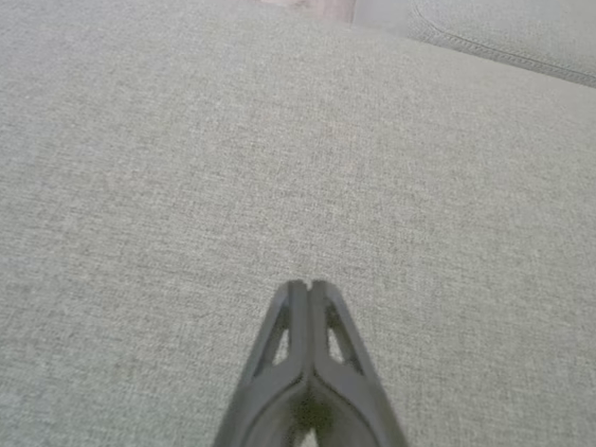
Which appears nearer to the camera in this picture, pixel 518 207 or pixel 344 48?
pixel 518 207

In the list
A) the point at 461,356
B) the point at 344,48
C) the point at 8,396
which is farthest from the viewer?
the point at 344,48

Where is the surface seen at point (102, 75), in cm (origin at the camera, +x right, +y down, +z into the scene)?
(-9.6, -7.2, 25.8)

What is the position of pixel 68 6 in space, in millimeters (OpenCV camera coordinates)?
(-139, -131, 320)

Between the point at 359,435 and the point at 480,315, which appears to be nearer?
the point at 359,435

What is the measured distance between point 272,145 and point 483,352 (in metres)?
0.13

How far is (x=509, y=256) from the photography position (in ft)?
0.70

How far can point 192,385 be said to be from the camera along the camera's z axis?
0.492 ft

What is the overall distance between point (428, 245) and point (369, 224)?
0.082ft

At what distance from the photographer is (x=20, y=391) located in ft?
0.46

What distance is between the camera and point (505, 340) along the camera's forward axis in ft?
0.59

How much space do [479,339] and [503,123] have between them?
0.17m

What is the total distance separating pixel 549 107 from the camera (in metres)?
0.34

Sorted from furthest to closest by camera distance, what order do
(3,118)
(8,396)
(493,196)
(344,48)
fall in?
(344,48) → (493,196) → (3,118) → (8,396)

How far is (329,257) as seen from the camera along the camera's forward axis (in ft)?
0.64

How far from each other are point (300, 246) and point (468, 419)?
8.4cm

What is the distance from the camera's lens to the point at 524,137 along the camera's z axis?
293mm

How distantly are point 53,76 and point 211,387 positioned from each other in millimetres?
179

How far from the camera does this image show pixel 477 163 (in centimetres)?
26.1

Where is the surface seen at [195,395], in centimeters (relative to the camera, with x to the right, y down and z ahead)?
(-3.0, 5.0, 14.8)

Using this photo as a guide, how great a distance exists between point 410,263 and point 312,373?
0.13 meters

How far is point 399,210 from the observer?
222mm

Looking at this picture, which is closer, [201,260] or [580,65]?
[201,260]
